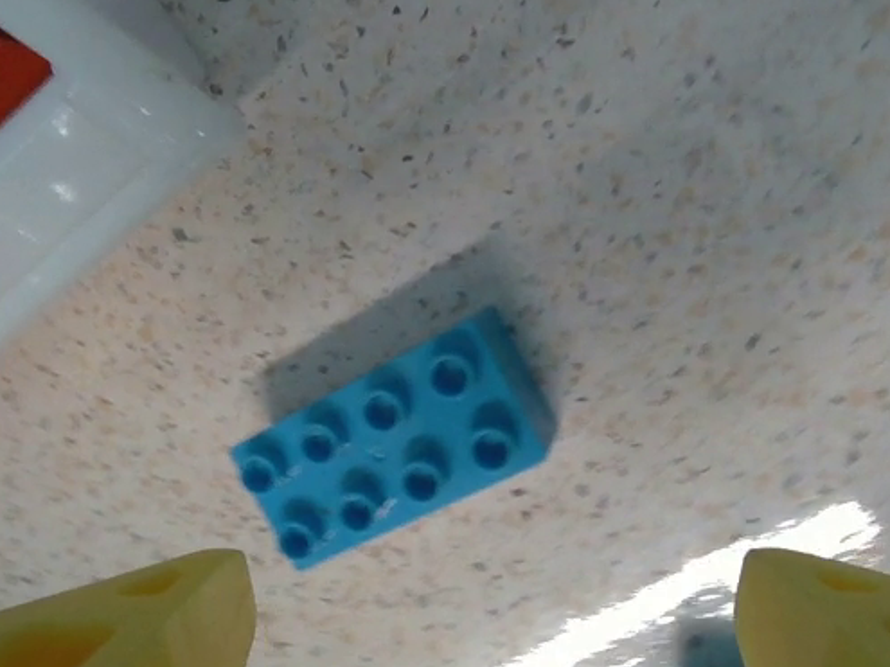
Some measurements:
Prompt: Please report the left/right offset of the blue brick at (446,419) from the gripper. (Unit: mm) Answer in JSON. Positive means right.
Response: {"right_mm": -9}

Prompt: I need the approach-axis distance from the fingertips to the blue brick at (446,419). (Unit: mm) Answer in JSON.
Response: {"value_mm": 48}

